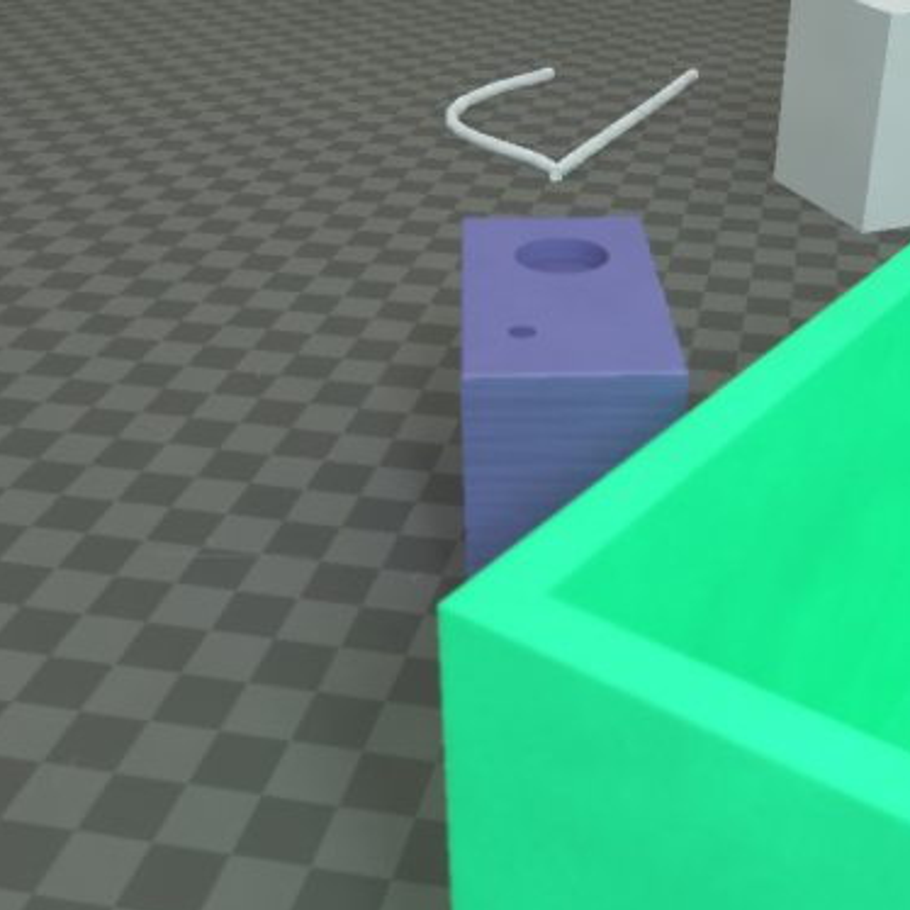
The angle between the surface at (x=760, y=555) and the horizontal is 90 degrees.
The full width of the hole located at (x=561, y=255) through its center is 0.019 m.
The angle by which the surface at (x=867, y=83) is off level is 90 degrees.
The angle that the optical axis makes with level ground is 30 degrees.
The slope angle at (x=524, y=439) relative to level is 90 degrees.
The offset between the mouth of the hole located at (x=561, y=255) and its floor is 0.005 m.
